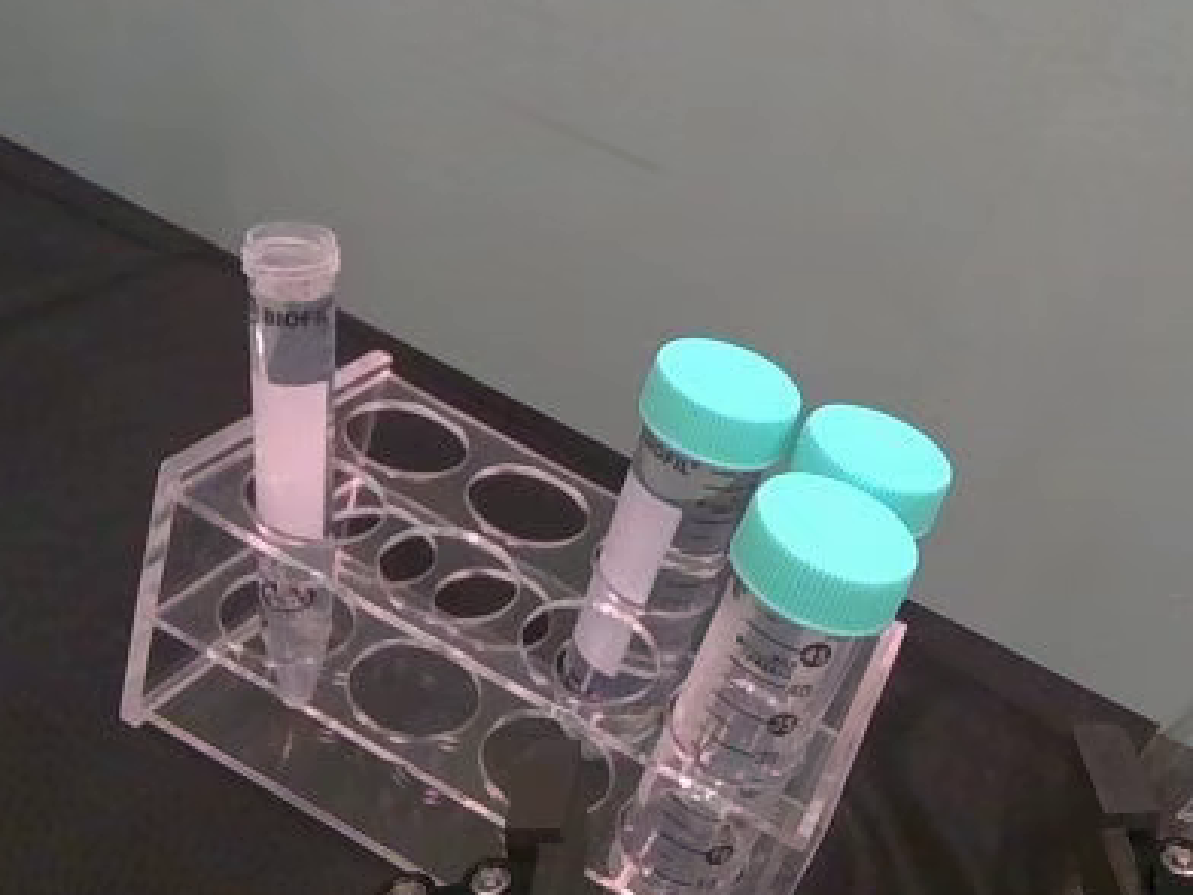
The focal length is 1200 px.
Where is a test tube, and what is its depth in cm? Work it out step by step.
Position in the image: (296, 418)
Opposite edges: (254, 464), (330, 464)
Size in the image = 330 - 254 = 76 px
True size ~ 1.6 cm
Distance from the camera = focal length * true size / size in the image = 1200 * 1.6 / 76 = 25.3 cm
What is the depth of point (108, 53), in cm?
86.2
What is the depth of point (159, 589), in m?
0.267
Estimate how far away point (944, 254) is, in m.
0.748
